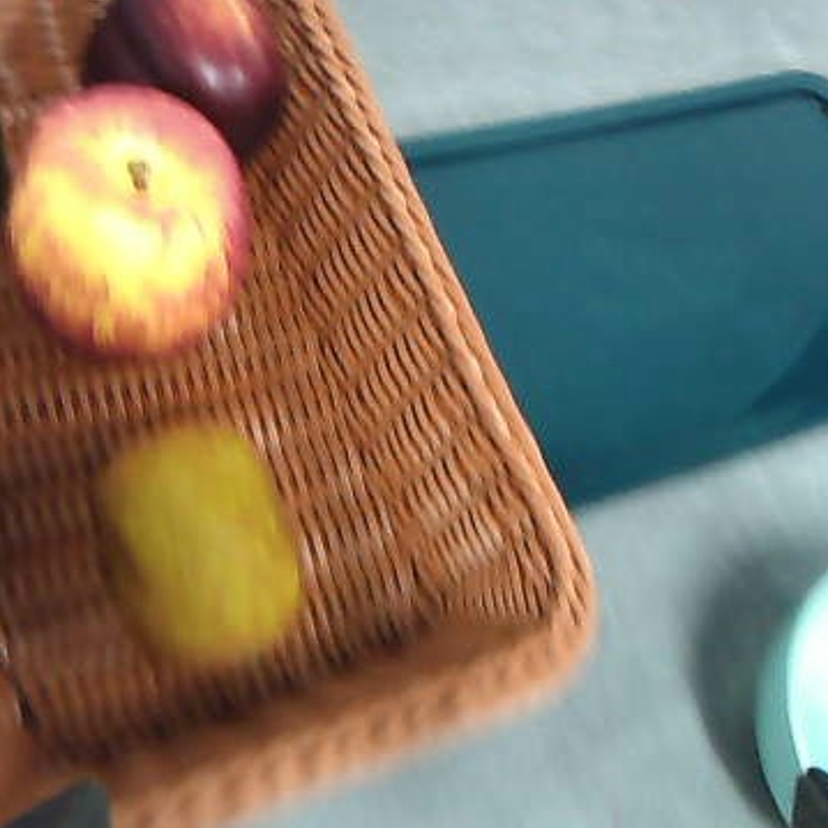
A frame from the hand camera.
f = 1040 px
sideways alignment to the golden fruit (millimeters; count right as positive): -71
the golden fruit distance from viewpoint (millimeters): 286
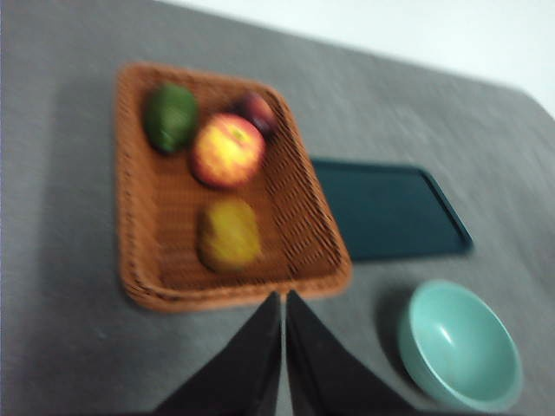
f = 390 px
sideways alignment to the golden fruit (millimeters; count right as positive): -48
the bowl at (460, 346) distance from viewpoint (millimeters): 423
